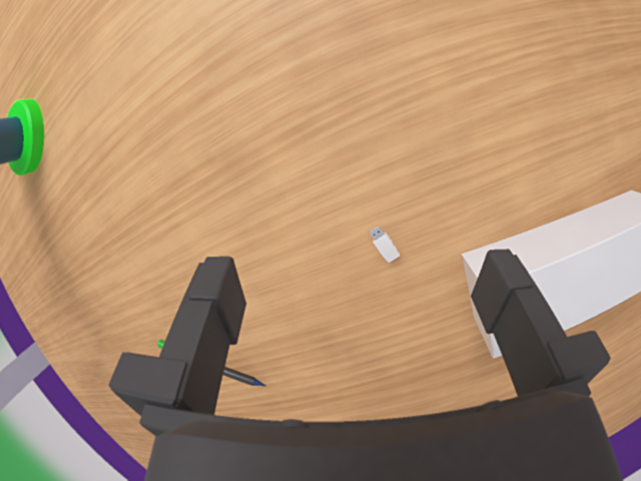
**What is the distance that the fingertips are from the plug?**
4.1 inches

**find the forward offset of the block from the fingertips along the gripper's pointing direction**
1.2 inches

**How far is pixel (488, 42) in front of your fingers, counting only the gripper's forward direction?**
4.9 inches

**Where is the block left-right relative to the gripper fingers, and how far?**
Right by 5.7 inches

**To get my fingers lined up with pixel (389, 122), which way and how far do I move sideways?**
Right by 1.1 inches

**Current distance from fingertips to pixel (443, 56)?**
6.1 inches

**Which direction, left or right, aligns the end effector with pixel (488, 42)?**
Right

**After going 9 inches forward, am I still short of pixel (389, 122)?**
No

